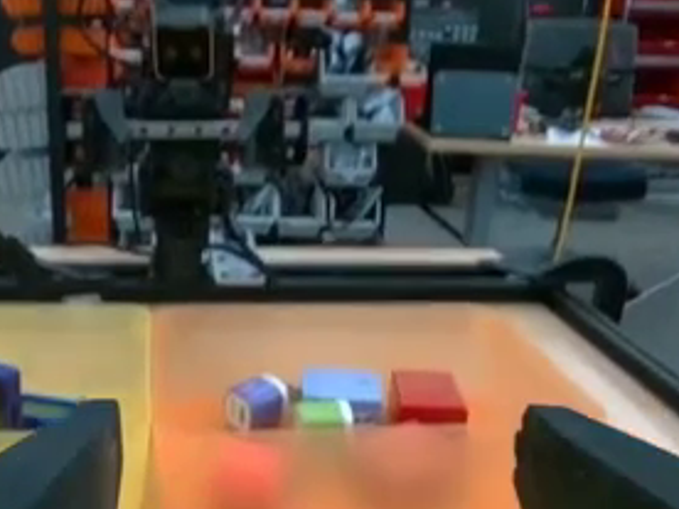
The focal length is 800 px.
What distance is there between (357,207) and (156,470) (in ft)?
6.693

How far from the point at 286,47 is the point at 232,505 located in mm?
2019

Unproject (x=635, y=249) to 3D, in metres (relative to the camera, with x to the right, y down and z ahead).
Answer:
(1.325, -0.016, 3.828)

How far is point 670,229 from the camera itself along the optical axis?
4056mm

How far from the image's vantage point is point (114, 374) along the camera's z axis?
1.886 feet

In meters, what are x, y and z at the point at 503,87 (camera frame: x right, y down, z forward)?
(0.449, -0.469, 2.355)

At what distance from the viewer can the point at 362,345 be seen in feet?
2.017

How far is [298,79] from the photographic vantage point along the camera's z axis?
2327 mm

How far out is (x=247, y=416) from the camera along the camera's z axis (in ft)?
1.703

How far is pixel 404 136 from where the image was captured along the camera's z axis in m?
2.537

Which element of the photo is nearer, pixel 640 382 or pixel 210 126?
pixel 210 126

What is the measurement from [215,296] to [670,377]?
1.285 feet

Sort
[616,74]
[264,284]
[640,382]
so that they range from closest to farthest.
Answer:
[640,382]
[264,284]
[616,74]

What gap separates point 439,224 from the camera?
374.6cm

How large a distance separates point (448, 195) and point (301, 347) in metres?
3.332

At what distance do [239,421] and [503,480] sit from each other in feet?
0.569

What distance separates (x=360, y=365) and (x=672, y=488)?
54.1cm

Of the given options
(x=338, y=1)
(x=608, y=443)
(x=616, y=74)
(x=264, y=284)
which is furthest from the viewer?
(x=616, y=74)

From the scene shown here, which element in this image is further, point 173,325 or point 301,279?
point 301,279

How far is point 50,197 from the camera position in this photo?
273.8 cm

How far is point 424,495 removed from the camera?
44.3 centimetres

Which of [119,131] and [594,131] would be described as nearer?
[119,131]

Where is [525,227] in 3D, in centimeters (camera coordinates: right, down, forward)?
(78.8, -11.2, 361.1)
